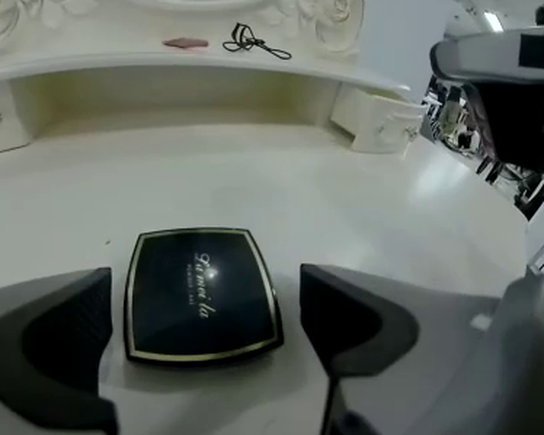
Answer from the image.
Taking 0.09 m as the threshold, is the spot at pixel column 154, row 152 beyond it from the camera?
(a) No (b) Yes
(b)
